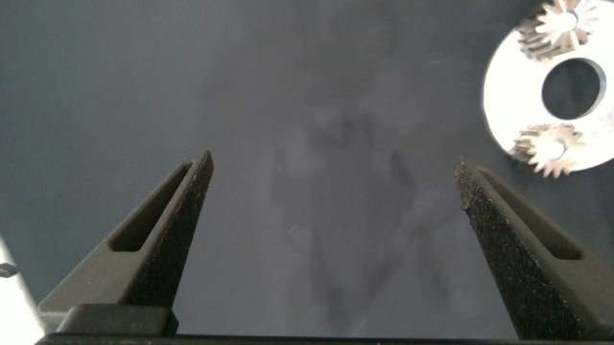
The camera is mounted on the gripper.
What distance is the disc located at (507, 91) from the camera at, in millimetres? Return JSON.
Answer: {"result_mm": 263}
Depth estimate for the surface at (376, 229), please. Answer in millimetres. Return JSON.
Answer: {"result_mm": 301}
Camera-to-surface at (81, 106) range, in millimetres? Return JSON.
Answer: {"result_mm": 306}
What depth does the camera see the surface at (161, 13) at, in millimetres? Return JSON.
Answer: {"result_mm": 285}
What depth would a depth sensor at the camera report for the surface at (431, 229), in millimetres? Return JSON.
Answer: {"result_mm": 296}
